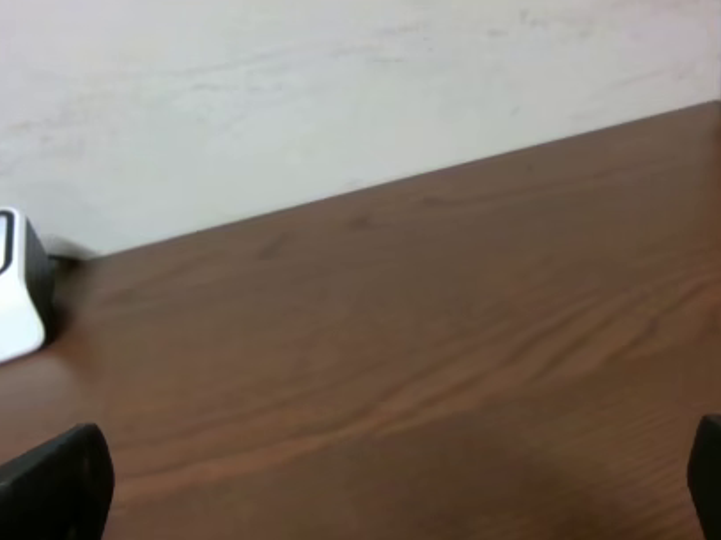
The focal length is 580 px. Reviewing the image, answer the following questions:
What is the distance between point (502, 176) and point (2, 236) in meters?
0.468

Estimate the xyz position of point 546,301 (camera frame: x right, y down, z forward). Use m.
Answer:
(0.132, 0.023, 0.402)

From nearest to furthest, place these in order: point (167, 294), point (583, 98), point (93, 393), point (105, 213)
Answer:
1. point (93, 393)
2. point (167, 294)
3. point (105, 213)
4. point (583, 98)

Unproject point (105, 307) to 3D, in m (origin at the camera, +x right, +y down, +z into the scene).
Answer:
(-0.225, 0.033, 0.520)

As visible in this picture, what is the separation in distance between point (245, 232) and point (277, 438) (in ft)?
0.977

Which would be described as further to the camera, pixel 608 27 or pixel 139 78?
pixel 608 27

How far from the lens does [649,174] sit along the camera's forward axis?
542 millimetres

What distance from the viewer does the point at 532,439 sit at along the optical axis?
30.4 centimetres

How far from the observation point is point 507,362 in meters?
0.358

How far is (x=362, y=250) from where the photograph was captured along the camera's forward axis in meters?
0.518

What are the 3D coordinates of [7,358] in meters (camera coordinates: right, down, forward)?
(-0.276, 0.070, 0.464)

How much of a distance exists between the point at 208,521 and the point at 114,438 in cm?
10.6

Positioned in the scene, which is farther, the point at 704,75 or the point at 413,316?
the point at 704,75

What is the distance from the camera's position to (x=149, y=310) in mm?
500

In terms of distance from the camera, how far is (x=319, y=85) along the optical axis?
570mm

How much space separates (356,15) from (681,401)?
1.427ft

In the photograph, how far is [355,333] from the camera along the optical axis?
415 mm

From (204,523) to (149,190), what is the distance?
376 millimetres

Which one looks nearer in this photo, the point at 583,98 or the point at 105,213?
the point at 105,213

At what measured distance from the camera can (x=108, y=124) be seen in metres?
0.548

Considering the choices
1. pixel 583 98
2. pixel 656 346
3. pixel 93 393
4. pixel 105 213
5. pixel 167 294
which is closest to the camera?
pixel 656 346

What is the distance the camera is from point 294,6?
53.1cm

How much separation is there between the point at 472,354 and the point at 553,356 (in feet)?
0.168
